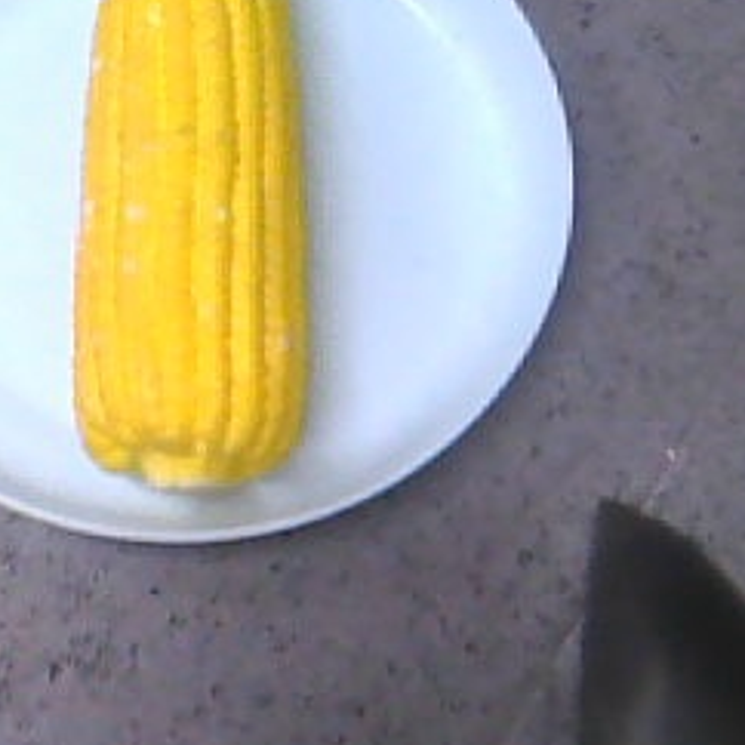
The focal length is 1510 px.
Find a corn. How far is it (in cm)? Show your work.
Position in the image: (195, 223)
Edge pixels: (87, 121), (297, 121)
Apparent size = 297 - 87 = 210 px
Real size ≈ 4.7 cm
Depth = focal length × real size / apparent size = 1510 × 4.7 / 210 = 33.8 cm
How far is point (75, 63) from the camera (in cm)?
38.4
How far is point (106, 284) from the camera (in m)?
0.322
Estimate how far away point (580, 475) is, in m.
0.350
